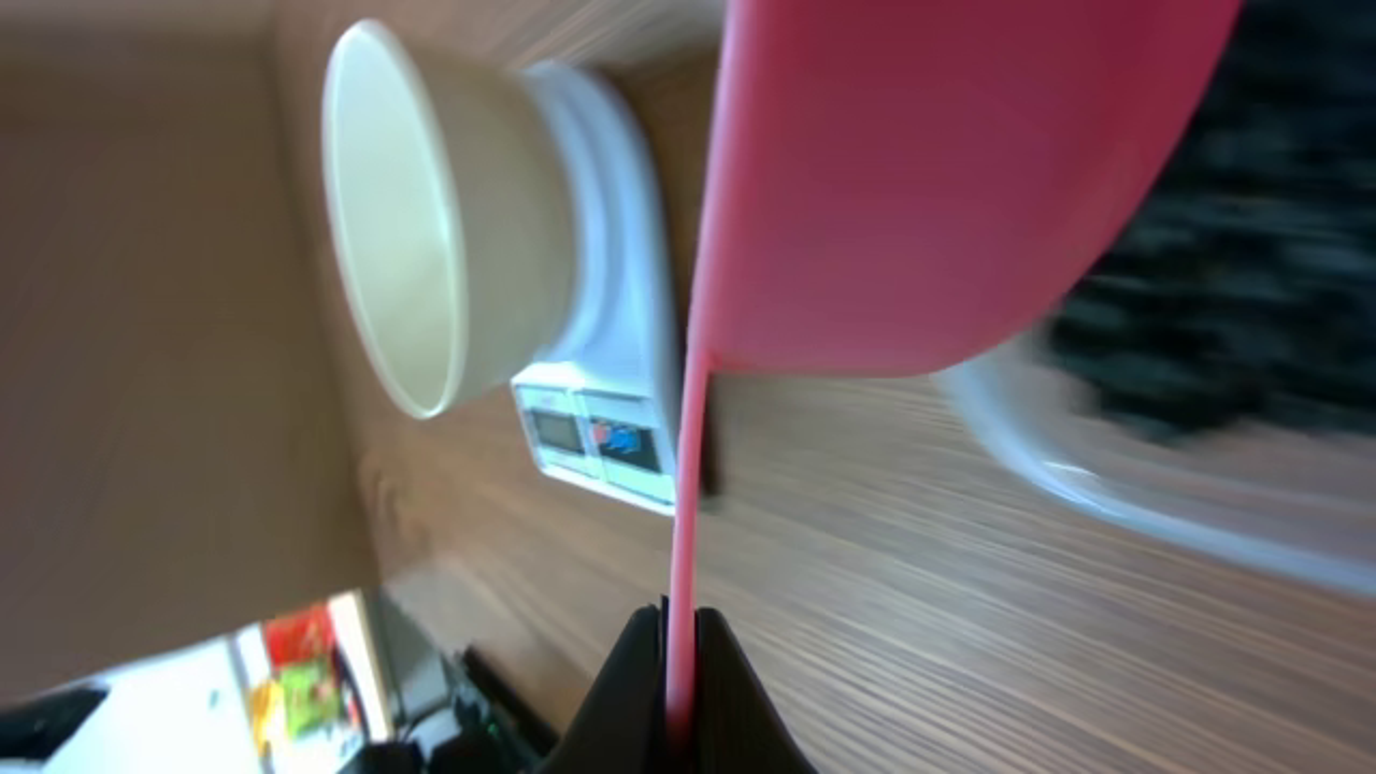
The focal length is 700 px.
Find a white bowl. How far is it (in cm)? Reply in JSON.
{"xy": [446, 190], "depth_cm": 24.2}
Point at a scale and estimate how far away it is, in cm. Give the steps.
Position in the image: (598, 385)
Opposite edges: (592, 488), (609, 86)
Span in the image = sqrt((609 - 592)^2 + (488 - 86)^2) = 402 px
Actual span: about 20.7 cm
Distance = focal length * actual span / span in the image = 700 * 20.7 / 402 = 36.0 cm
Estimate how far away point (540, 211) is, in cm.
27.5
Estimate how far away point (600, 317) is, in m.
0.32
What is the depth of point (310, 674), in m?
2.31
